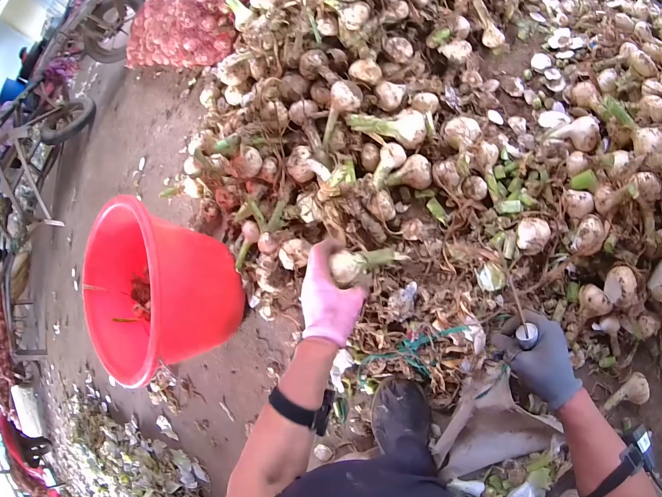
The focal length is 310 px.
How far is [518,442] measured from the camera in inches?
14.11

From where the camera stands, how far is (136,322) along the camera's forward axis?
55.7 cm

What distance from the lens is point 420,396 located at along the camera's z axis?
0.447 metres

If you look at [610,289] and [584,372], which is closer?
[610,289]

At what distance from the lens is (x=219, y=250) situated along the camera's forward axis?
581 mm

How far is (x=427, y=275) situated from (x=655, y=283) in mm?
368

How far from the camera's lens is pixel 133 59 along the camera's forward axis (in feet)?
3.037

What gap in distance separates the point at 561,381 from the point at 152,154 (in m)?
1.106

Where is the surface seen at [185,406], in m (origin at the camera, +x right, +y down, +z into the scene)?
(-0.408, 0.409, 0.692)

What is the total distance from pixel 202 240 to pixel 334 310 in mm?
313

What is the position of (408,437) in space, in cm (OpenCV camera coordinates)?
(10.1, 28.5, 39.8)

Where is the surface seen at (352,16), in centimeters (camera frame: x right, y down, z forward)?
(1.4, -36.4, 39.7)

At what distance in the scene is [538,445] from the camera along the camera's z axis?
34.5 cm

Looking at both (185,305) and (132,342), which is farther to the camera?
(132,342)

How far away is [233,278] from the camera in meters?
0.567

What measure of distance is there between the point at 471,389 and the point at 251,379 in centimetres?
42.6

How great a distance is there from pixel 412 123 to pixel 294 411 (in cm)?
43.6

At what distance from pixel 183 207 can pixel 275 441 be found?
0.610 m

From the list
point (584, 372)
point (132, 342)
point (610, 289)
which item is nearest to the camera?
point (610, 289)

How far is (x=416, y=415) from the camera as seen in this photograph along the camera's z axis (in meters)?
0.431

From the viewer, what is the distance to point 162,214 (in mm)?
775

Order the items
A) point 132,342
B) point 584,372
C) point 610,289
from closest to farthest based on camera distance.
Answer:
point 610,289, point 584,372, point 132,342
